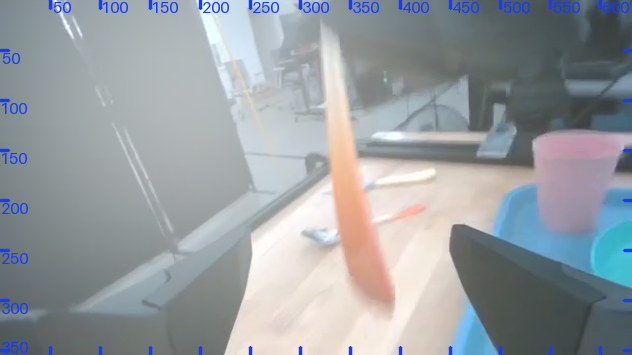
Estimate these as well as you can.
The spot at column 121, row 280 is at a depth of 1.9 m.
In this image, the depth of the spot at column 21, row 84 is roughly 1.5 m.
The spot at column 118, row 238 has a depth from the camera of 1.9 m.
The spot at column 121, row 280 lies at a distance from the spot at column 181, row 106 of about 1.2 m.
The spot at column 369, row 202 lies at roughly 0.6 m from the camera.
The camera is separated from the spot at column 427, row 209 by 0.5 m.
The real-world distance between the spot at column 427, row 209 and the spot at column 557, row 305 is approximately 0.5 m.
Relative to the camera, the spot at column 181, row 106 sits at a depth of 2.2 m.
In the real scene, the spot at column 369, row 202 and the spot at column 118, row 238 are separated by 1.9 m, point to point.
